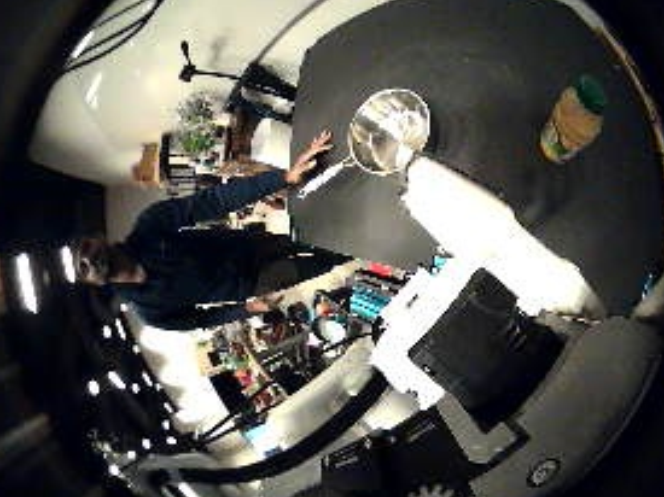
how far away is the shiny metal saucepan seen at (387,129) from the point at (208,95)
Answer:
140.7 cm
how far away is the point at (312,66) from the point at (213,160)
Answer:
125.3 cm
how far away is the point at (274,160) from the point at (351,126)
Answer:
89.8 cm
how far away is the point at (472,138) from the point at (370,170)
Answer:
21.8 cm
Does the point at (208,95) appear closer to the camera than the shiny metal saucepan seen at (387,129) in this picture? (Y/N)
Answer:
N
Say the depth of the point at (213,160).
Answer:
137.9 cm
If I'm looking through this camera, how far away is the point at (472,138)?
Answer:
25.9 cm
